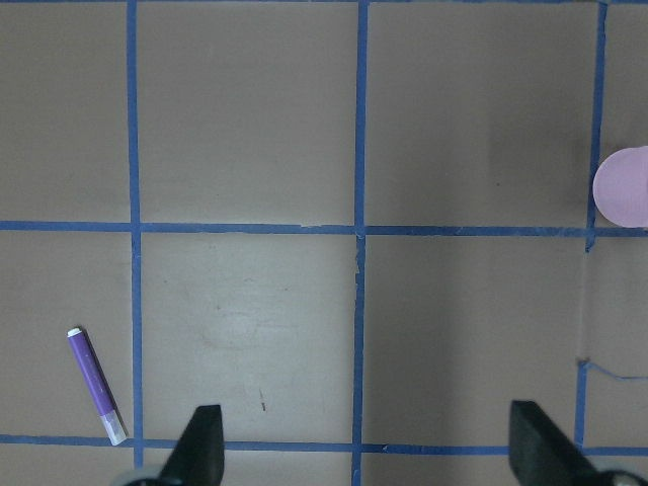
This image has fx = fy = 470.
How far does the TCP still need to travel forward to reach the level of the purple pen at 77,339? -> about 337 mm
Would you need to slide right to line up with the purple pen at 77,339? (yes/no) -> no
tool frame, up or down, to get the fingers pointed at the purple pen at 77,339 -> down
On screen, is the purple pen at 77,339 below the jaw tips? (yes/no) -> no
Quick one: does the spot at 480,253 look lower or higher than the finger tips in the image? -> higher
